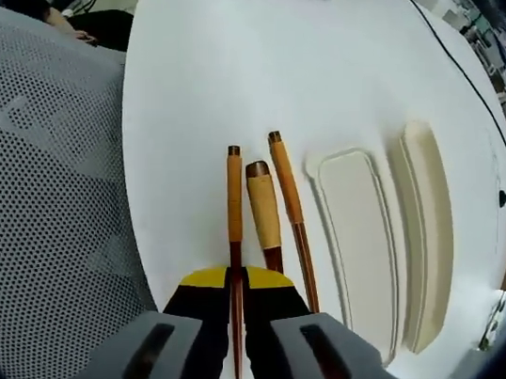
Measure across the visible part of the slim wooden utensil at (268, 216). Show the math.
True span ≈ 1.5 cm
Endpoints: (254, 219), (278, 215)
Span in pixels = √((278 − 254)² + (219 − 215)²) = 24 px
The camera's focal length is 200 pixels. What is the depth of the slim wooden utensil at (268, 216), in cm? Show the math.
Distance = focal length × true span / span in pixels = 200 × 1.5 / 24 = 12.5 cm
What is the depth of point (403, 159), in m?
0.121
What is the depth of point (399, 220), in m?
0.115
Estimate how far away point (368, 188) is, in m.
0.121
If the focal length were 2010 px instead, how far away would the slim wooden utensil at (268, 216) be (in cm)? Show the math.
Distance = focal length × true span / span in pixels = 2010 × 1.5 / 24 = 125.6 cm
